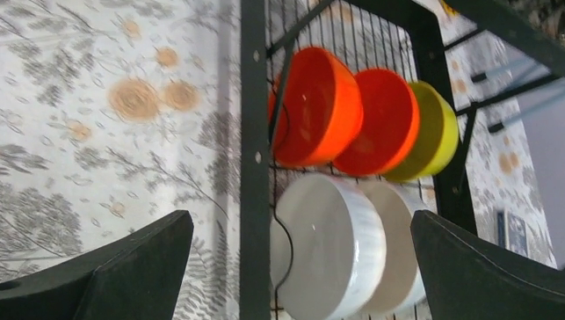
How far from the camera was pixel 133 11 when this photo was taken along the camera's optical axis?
0.355 m

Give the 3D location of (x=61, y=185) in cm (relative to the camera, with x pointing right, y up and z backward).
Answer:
(-16.1, -1.8, -28.6)

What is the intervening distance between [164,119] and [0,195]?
0.129 m

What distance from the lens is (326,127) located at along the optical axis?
301 mm

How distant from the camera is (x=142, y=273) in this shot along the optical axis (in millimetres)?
105

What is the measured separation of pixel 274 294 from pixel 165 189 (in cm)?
12.8

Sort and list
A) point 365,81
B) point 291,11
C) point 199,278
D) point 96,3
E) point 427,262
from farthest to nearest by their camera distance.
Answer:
point 291,11 > point 365,81 > point 96,3 > point 199,278 > point 427,262

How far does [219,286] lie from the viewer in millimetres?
324

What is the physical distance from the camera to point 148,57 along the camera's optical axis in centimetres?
35.0

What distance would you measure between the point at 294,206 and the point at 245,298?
84mm

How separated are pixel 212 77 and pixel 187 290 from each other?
199mm

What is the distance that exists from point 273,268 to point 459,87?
0.487 meters

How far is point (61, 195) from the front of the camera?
28.4 cm

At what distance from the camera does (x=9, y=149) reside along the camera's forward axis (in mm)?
276

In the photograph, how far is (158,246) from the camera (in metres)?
0.116

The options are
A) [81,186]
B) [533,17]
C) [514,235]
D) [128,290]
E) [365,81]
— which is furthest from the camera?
[514,235]

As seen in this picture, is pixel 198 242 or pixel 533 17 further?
pixel 198 242

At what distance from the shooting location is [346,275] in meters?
0.258

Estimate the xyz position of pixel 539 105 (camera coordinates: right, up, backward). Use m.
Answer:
(0.516, 0.110, -0.718)

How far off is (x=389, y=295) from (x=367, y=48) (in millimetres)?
349

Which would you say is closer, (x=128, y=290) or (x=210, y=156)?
(x=128, y=290)

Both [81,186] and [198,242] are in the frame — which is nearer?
[81,186]

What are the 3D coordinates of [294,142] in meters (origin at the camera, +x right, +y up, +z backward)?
(0.012, 0.015, -0.338)
